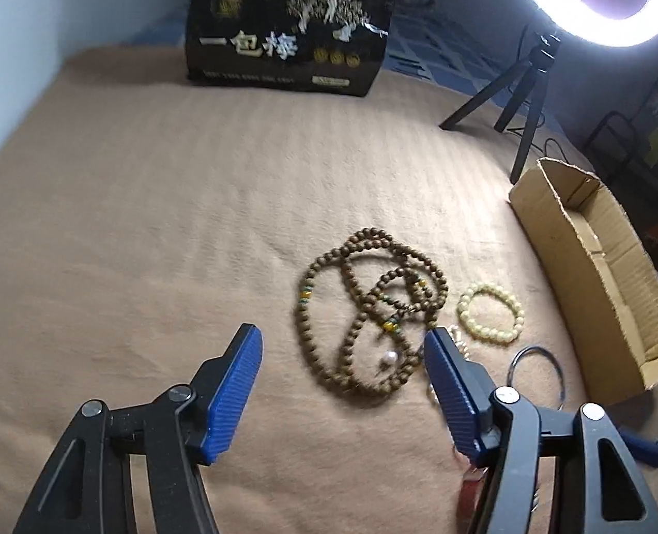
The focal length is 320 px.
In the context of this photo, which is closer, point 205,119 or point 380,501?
point 380,501

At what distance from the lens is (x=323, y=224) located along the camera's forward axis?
238mm

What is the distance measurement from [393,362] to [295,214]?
129mm

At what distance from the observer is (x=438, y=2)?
722mm

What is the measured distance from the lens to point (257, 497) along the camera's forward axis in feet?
0.44

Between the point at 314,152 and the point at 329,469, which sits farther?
the point at 314,152

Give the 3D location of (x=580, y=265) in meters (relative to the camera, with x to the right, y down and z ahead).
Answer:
(0.217, 0.002, 0.213)

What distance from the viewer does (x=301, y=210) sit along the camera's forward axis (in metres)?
0.24

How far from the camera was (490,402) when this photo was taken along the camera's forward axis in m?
0.07

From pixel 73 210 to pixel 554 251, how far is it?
1.394 feet

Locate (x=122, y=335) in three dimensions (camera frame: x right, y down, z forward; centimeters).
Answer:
(-12.5, 4.3, 16.1)

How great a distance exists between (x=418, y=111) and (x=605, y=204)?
11.59 inches

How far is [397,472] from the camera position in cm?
15.4

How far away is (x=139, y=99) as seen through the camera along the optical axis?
0.28m

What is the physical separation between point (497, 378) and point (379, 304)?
105mm

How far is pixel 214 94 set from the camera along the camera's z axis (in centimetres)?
30.6

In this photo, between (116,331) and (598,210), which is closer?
(116,331)
